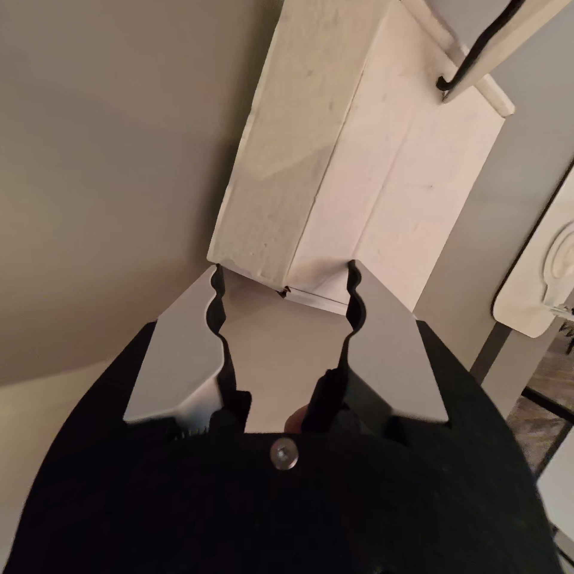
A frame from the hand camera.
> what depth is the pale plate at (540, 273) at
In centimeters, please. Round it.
31
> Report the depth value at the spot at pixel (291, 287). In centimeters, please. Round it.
14
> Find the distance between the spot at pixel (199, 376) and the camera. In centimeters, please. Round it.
7
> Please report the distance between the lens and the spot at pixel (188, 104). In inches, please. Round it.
5
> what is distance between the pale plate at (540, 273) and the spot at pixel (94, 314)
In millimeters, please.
480
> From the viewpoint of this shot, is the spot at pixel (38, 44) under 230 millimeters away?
yes
